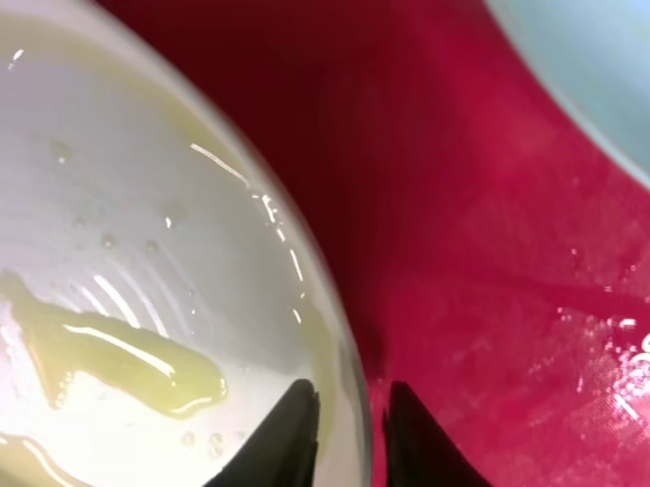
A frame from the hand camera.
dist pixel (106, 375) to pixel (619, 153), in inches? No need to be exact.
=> They're about 5in apart.
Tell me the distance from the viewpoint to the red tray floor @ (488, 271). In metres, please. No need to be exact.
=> Its depth is about 0.09m.
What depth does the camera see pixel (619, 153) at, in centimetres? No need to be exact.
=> Pixel (619, 153) sits about 7cm away.
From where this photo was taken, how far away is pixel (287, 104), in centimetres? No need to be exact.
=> Its depth is about 9cm.
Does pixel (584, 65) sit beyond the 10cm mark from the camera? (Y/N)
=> N.
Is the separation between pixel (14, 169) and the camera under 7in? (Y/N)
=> Y.
